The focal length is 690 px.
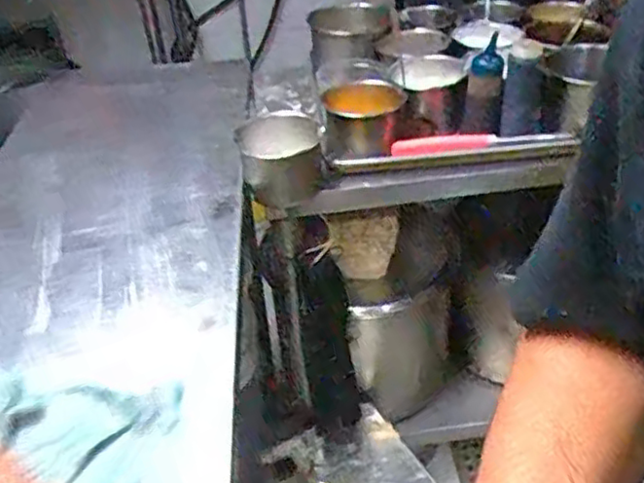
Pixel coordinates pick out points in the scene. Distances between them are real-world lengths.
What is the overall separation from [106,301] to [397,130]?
45.7 centimetres

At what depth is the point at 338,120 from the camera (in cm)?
94.1

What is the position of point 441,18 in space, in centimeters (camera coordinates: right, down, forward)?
(21.2, -39.8, 122.3)

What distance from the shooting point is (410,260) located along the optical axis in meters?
1.264

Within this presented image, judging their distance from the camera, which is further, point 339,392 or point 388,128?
point 339,392

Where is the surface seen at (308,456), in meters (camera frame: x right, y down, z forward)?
(-0.022, 0.365, 1.166)

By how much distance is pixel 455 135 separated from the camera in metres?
0.974

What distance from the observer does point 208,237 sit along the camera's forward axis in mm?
834

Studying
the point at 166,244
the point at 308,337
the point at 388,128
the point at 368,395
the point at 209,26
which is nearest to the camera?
the point at 166,244

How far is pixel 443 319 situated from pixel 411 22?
1.853 ft

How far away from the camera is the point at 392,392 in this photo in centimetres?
132.8

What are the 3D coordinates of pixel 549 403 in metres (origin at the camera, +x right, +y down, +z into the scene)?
(0.115, 0.082, 0.346)

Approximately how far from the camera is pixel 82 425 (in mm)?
598

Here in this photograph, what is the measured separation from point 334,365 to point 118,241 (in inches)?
21.35

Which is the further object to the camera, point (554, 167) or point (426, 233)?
point (426, 233)

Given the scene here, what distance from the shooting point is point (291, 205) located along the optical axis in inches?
37.46

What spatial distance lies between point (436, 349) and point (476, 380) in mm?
114

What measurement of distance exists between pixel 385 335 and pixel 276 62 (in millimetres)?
1140

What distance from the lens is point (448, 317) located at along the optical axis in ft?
4.453

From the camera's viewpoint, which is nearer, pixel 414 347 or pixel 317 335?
pixel 317 335

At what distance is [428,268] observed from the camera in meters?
1.288

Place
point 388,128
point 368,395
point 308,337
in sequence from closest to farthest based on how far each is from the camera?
point 388,128 < point 308,337 < point 368,395

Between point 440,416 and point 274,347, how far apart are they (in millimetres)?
422
